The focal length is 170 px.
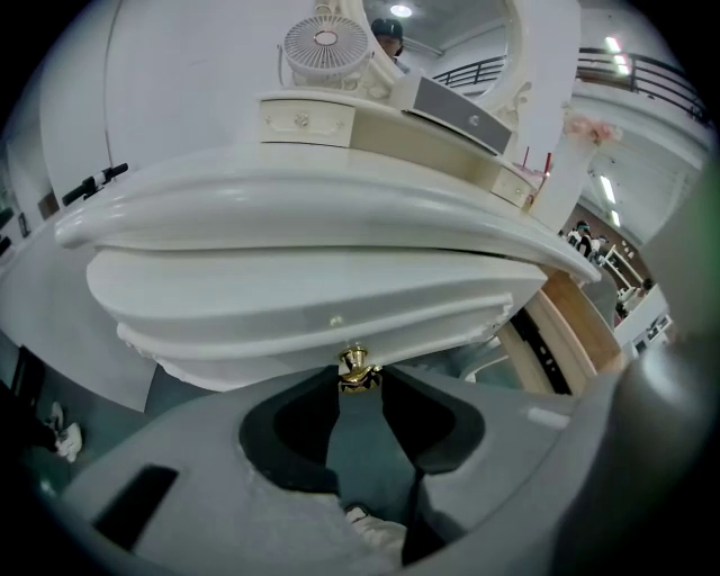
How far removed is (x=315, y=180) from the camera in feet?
0.190

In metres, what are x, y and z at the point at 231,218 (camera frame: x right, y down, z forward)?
(-0.057, -0.029, 0.062)

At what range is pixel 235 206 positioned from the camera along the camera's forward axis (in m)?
0.059

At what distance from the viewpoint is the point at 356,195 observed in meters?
0.062

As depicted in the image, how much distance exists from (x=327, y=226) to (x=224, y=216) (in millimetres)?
50

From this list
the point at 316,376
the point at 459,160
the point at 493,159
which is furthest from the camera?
the point at 459,160

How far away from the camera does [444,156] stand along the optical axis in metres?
0.344

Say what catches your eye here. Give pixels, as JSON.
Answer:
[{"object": "drawer", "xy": [282, 303]}]

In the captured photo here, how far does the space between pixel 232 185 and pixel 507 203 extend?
57.3 centimetres

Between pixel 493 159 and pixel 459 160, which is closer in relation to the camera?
pixel 493 159

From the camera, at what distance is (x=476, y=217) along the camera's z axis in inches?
3.70

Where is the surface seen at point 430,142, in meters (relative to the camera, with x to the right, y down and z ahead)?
(0.159, -0.326, 0.303)

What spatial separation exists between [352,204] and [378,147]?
1.267ft

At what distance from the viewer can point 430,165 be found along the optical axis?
14.72 inches

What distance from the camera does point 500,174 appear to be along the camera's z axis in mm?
322

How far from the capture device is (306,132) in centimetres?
23.0

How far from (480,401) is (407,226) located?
8.6 centimetres

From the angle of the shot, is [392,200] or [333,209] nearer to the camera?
[333,209]
